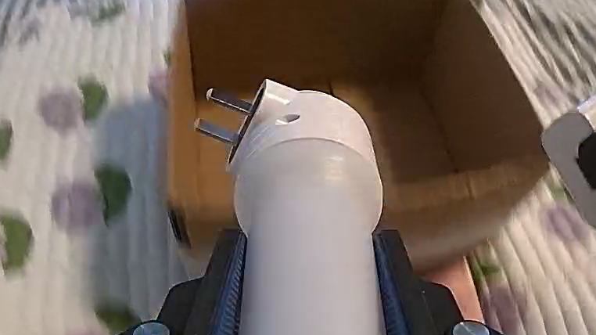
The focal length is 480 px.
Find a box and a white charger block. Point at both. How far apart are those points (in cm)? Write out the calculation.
Box: at (414, 57), depth: about 42.2 cm
White charger block: at (306, 167), depth: about 12.7 cm
Offset in the image plane: about 11.9 cm
Depth offset = 42.2 - 12.7 = 29.5 cm
Straight-line distance = sqrt(offset in the image plane^2 + depth offset^2) = sqrt(11.9^2 + 29.5^2) = 31.8 cm
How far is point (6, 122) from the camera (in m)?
0.344
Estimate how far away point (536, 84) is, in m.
0.460
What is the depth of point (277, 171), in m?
0.127
